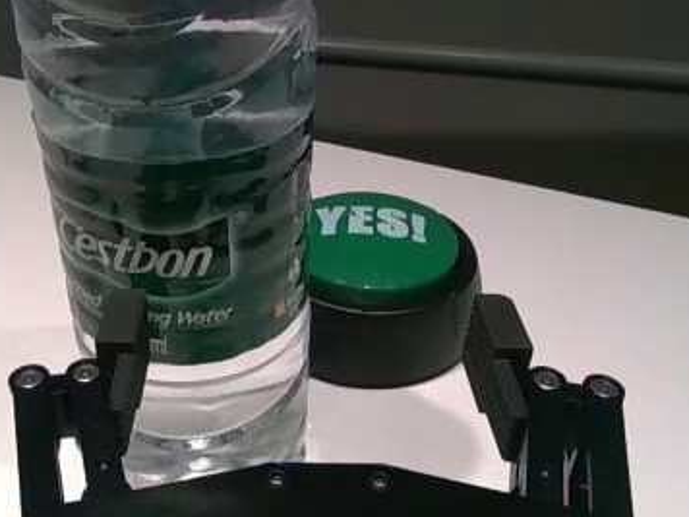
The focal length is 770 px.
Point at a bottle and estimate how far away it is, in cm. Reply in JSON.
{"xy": [167, 95], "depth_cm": 14.5}
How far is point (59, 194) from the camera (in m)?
0.17
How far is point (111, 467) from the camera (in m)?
0.13
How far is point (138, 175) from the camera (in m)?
0.15
